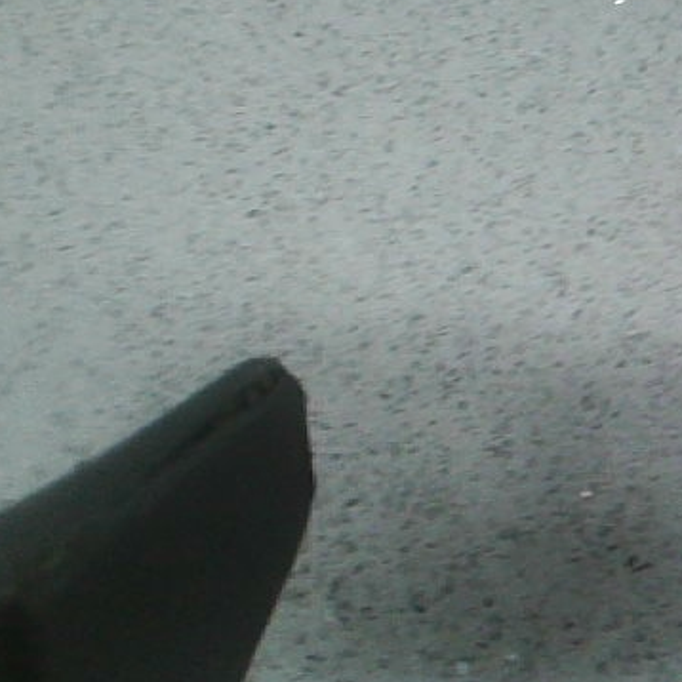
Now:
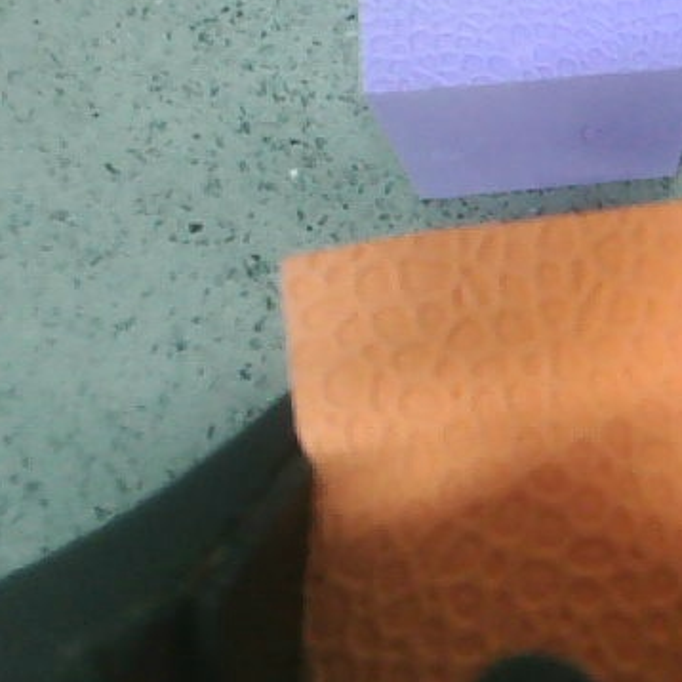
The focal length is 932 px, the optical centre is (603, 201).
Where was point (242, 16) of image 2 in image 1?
out of view
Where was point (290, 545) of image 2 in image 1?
on the gripper
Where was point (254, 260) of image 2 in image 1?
out of view
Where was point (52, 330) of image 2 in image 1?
out of view
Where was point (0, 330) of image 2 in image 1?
out of view
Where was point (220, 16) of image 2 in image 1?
out of view
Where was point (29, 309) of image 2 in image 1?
out of view
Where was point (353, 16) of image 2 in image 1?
out of view
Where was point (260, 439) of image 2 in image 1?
on the gripper
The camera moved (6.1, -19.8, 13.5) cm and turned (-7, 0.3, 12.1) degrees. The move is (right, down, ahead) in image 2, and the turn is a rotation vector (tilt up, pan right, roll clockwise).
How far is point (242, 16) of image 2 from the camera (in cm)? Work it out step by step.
Same point in image 1: out of view, so can't triangulate
Depth ≈ 23.0 cm
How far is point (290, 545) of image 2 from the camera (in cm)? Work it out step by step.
Same point in image 1: it moves with the camera, so can't triangulate
Depth ≈ 8.5 cm
